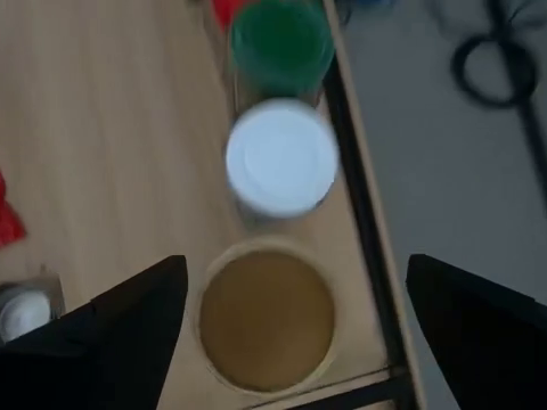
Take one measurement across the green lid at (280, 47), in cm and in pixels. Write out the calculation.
Real span: about 4.2 cm
Edges: (231, 47), (333, 47)
Span in the image = 333 - 231 = 102 px
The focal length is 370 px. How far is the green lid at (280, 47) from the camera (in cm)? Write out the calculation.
Distance = focal length * real span / span in the image = 370 * 4.2 / 102 = 15.2 cm
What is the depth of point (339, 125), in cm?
40.3
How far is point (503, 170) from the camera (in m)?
1.27
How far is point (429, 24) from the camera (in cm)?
129.4
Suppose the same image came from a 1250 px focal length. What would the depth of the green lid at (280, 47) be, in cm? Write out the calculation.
Distance = focal length * real span / span in the image = 1250 * 4.2 / 102 = 51.5 cm
